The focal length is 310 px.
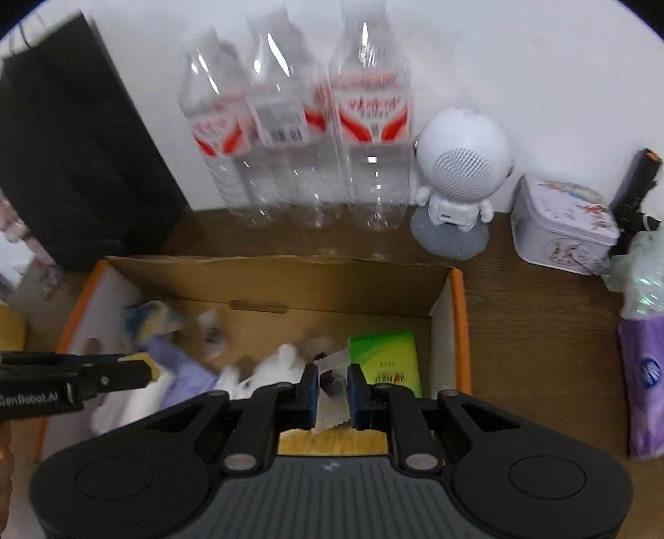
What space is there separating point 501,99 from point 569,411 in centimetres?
27.4

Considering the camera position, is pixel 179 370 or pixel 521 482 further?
pixel 179 370

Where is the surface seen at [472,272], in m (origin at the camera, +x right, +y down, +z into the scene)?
(0.134, -0.025, 0.272)

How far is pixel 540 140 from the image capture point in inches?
8.74

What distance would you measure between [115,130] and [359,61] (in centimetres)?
26.8

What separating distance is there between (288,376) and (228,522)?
0.16 m

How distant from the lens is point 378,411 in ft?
0.30

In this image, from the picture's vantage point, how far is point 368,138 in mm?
217

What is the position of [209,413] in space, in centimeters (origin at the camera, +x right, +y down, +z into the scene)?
(-3.2, 3.1, 7.4)

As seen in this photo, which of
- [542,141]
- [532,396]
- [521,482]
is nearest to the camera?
[521,482]

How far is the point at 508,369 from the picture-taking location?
0.22 meters

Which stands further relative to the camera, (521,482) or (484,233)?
(484,233)

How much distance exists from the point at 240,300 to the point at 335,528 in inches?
10.05

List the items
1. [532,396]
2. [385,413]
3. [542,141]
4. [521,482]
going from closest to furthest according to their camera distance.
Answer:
[521,482] < [385,413] < [532,396] < [542,141]

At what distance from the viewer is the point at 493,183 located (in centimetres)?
21.0

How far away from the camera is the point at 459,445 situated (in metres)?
0.07

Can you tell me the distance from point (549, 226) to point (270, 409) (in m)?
0.27

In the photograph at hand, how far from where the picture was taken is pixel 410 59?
7.62 inches

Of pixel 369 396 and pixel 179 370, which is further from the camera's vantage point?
pixel 179 370

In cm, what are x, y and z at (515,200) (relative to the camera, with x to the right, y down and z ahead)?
(20.6, -11.0, 28.9)

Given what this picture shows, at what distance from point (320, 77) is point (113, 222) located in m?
0.26

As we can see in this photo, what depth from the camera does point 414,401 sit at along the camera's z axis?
87mm

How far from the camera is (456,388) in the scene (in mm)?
154
